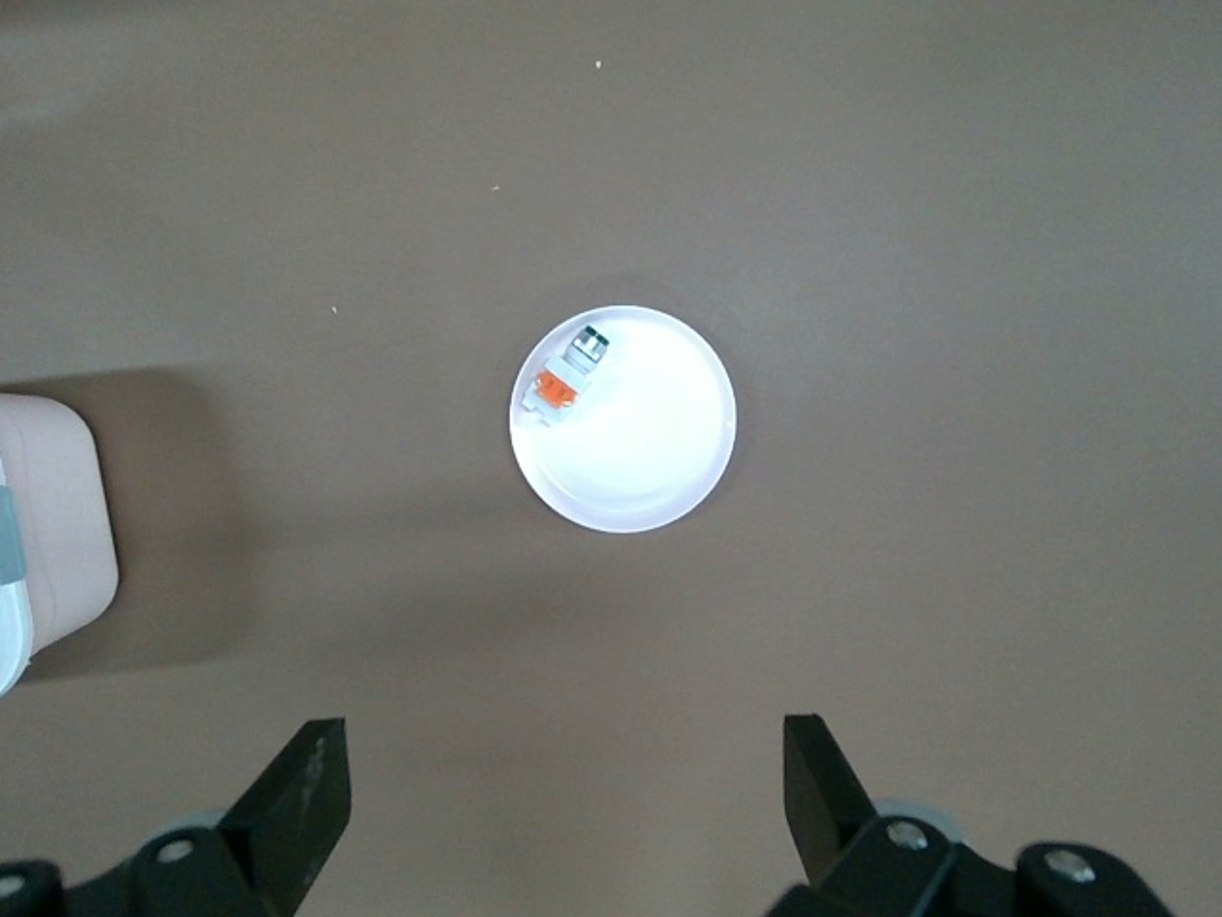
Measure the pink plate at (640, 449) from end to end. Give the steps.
Physical size ≈ 18.5 cm
Endpoints: (508, 420), (736, 420)
Apparent size = 736 − 508 = 228 px
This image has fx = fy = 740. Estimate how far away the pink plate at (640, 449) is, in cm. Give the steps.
Distance = focal length × physical size / apparent size = 740 × 18.5 / 228 = 60.0 cm
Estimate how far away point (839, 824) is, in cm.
11.3
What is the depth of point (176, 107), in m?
0.597
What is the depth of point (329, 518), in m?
0.629
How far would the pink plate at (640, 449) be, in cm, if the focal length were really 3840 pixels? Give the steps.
Distance = focal length × physical size / apparent size = 3840 × 18.5 / 228 = 311.6 cm
